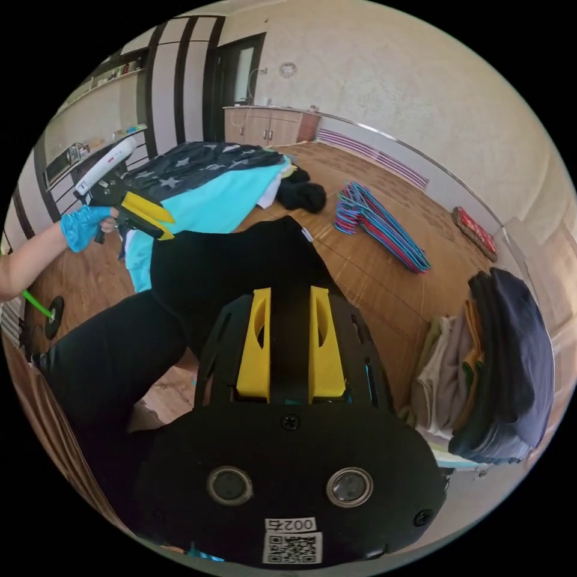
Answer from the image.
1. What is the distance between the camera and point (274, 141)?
161.3 cm
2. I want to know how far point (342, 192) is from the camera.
77.8 cm
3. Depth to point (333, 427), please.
4.3 cm
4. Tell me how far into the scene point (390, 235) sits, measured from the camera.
51.7 cm
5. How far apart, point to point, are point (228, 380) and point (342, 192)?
96.1 cm
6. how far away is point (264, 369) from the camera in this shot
6.6 cm
